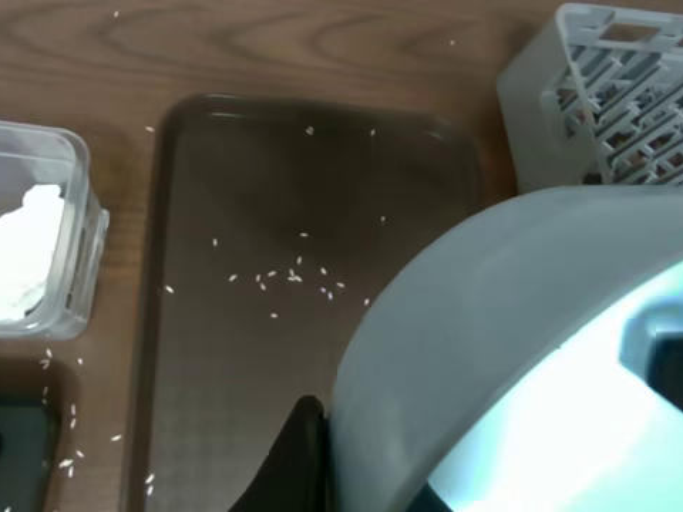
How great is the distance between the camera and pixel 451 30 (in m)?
0.523

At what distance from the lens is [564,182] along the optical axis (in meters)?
0.415

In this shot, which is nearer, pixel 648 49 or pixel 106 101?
pixel 106 101

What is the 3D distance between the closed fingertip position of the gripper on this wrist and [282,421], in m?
0.279

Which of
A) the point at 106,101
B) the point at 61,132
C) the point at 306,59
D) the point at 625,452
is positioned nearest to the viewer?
the point at 625,452

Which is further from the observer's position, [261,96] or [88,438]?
[261,96]

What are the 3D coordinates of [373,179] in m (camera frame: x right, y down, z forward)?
(0.030, -0.072, 0.437)

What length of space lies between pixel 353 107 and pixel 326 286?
0.187 m

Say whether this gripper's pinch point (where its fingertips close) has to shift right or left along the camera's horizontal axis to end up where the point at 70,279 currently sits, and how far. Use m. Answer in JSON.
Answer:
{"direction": "left", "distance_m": 0.174}

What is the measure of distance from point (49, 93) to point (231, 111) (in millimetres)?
157

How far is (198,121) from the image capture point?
42.0 cm

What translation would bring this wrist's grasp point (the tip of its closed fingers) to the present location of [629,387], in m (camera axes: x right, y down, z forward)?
(0.075, 0.000, 0.022)

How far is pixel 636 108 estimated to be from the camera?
51.1 cm

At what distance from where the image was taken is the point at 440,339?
0.075 m

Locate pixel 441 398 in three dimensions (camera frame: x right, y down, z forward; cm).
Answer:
(1.4, 2.0, 6.5)

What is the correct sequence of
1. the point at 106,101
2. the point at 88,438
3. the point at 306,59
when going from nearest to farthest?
the point at 88,438 → the point at 106,101 → the point at 306,59

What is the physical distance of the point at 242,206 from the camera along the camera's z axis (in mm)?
402

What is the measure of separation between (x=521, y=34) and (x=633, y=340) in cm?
53.4

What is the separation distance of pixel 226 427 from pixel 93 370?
0.353 feet

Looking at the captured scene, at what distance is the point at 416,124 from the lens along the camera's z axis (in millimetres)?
466

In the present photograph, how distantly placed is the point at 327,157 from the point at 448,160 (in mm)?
123

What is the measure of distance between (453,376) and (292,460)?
26 mm

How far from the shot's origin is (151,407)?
340 mm

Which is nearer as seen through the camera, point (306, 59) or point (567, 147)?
point (567, 147)

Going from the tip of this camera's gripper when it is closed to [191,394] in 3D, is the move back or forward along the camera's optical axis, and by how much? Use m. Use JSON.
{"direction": "forward", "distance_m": 0.253}

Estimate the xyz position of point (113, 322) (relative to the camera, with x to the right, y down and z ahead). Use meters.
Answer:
(-0.176, 0.051, 0.354)

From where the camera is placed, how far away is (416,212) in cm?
43.6
